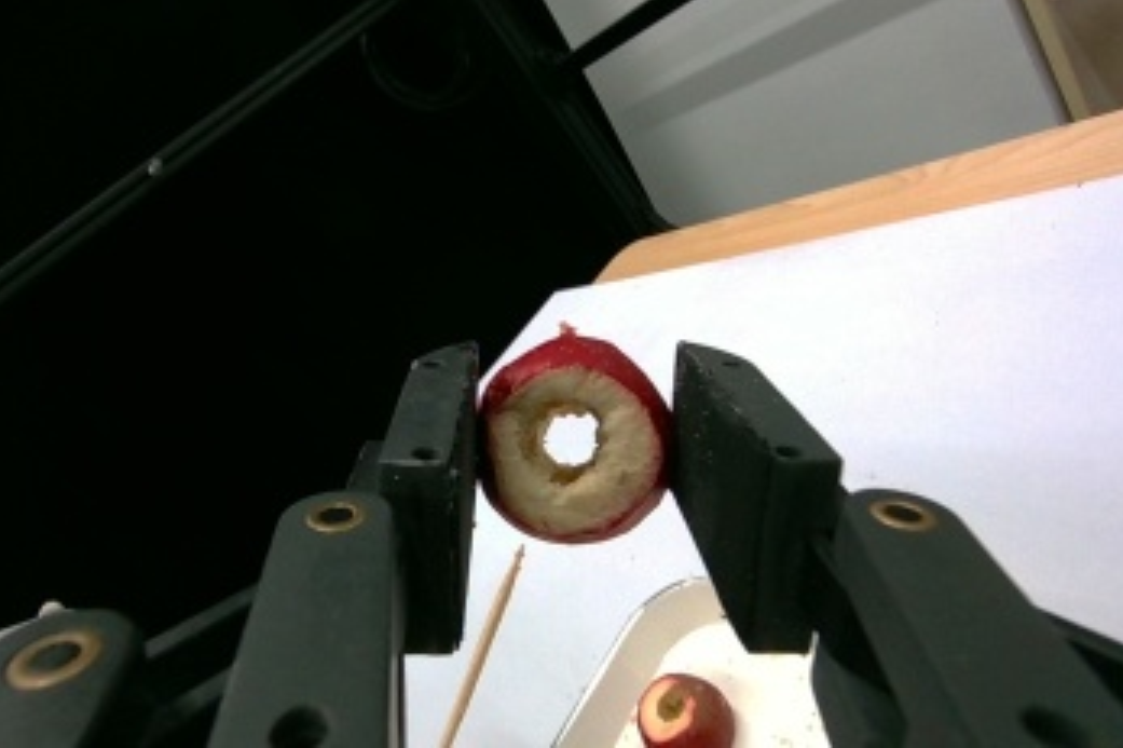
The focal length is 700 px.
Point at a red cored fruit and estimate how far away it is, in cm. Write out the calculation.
Location: (671, 707)
Endpoints: (639, 710), (729, 710)
Size in the image = 729 - 639 = 90 px
True size ≈ 2.8 cm
Depth = focal length · true size / size in the image = 700 · 2.8 / 90 = 21.8 cm
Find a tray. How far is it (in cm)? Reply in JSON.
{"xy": [678, 636], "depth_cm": 26.1}
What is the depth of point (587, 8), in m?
1.80
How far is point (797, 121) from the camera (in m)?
1.73
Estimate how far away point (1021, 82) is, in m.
1.40
